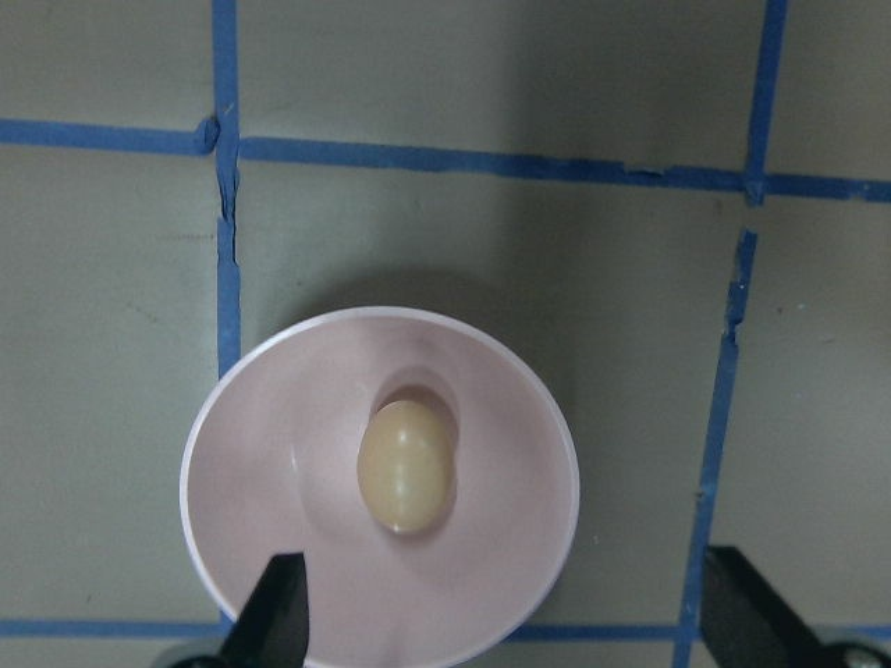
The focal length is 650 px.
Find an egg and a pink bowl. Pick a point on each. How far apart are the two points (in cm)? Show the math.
Egg: at (407, 451), depth ≈ 27.4 cm
Pink bowl: at (267, 483), depth ≈ 28.6 cm
Offset across the image ≈ 6.4 cm
Depth offset = 28.6 - 27.4 = 1.2 cm
Straight-line distance = sqrt(offset across the image^2 + depth offset^2) = sqrt(6.4^2 + 1.2^2) = 6.5 cm
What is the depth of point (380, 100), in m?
0.28
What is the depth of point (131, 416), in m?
0.30
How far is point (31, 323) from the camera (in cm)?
28.7
